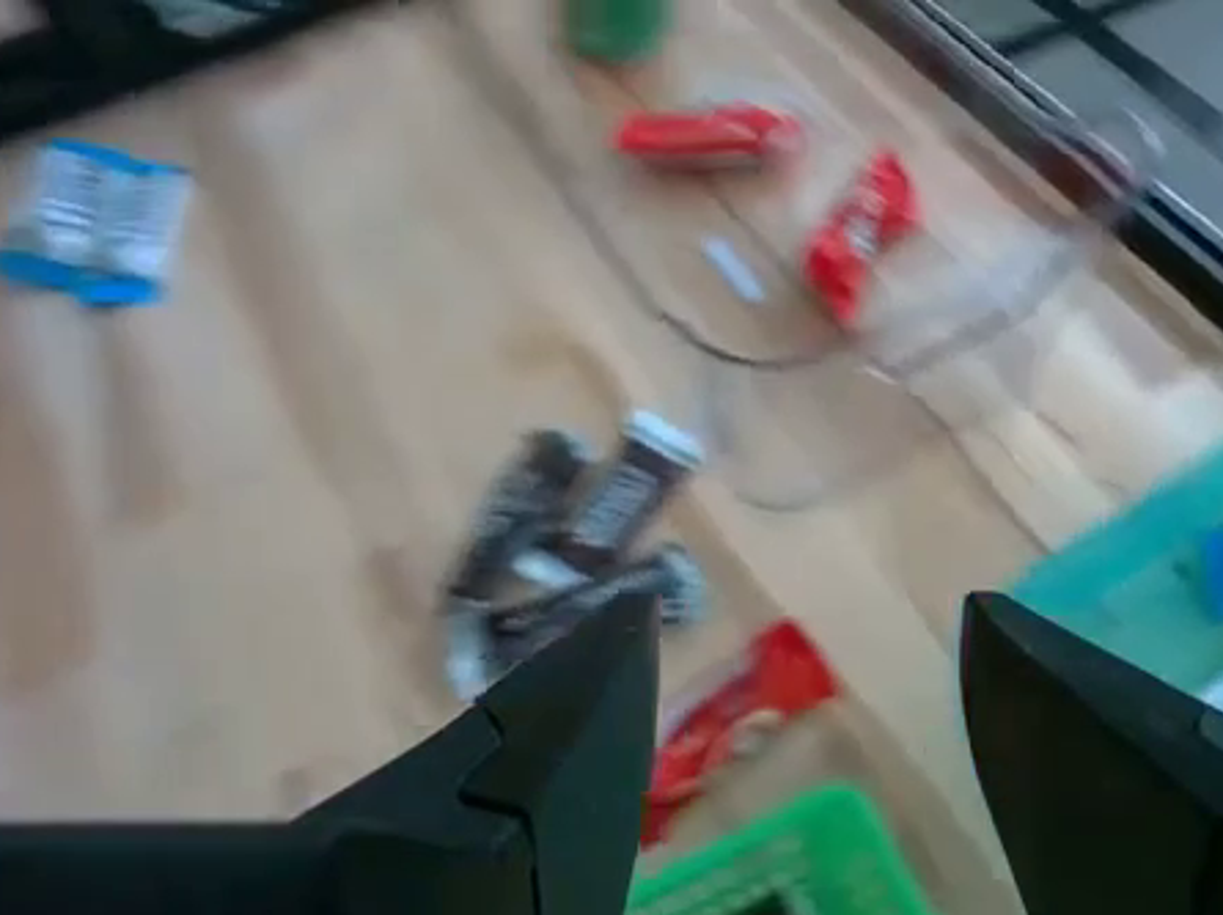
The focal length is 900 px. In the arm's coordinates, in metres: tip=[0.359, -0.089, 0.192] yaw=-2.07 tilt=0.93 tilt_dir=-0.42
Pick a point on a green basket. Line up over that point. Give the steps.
Green basket: at (814, 850)
Going straight down, the gripper lands at: (841, 876)
Gap right in the picture ≈ -0.007 m
Gap up in the picture ≈ 0.006 m
Picture right, in the arm's axes = (cos(yaw), sin(yaw)) = (cos(-2.07), sin(-2.07)) = (-0.479, -0.878)
Picture up, in the arm's axes = (-sin(yaw), cos(yaw)) = (0.878, -0.479)
Move = gap right × picture right + gap up × picture up = -0.007 × (-0.479, -0.878) + 0.006 × (0.878, -0.479) = (0.009, 0.003) m
Goal = tip + move = (0.359, -0.089) + (0.009, 0.003) = (0.368, -0.086) m
Distance to move = √(0.009² + 0.003²) = 0.009 m
Already lined up (within 0.02 m)? 0.009 < 0.02, so yes
